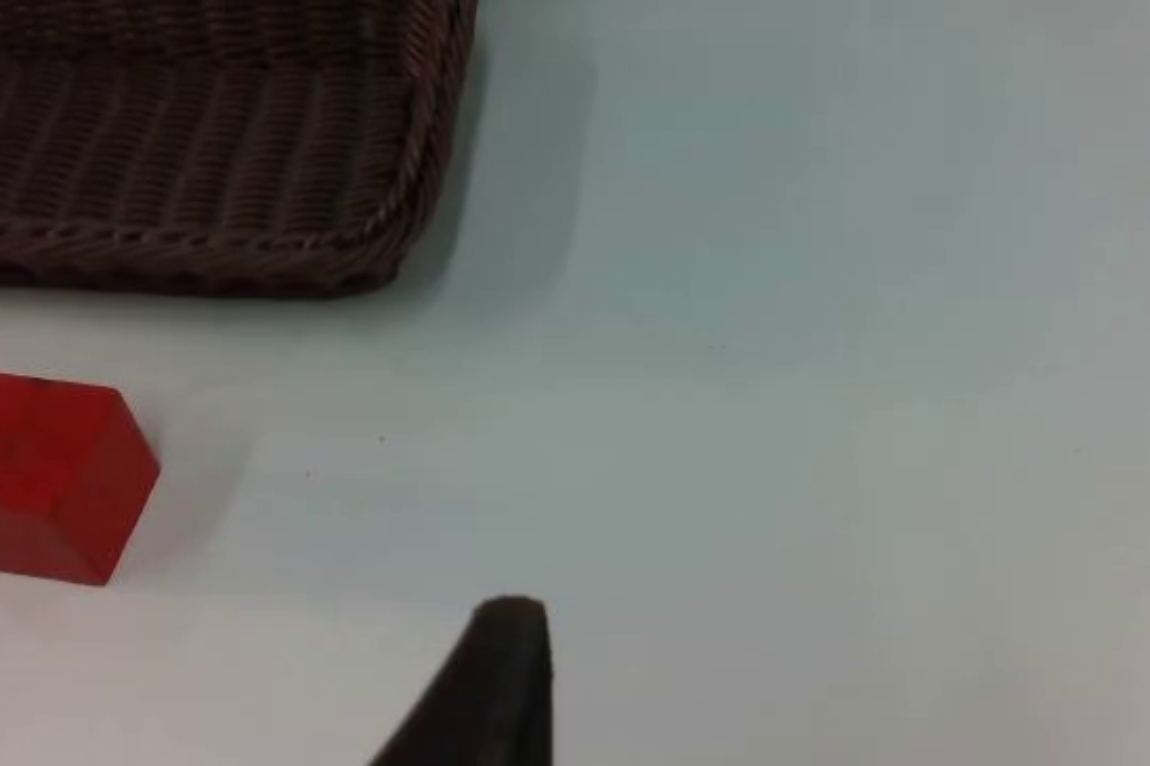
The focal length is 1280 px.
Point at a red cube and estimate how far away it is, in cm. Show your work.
Position in the image: (45, 479)
Opposite edges: (31, 576), (59, 383)
Size in pixels = sqrt((59 - 31)^2 + (576 - 383)^2) = 195 px
Real size ≈ 6.6 cm
Depth = focal length * real size / size in pixels = 1280 * 6.6 / 195 = 43.3 cm
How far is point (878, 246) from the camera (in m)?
0.52
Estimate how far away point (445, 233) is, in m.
0.53
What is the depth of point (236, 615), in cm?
42.4
